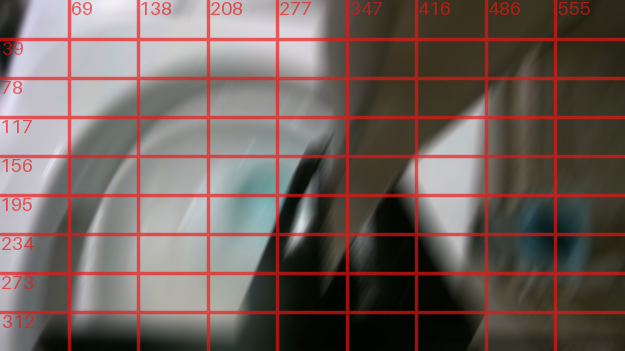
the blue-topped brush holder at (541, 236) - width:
9.9 centimeters
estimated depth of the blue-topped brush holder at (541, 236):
48.8 centimeters
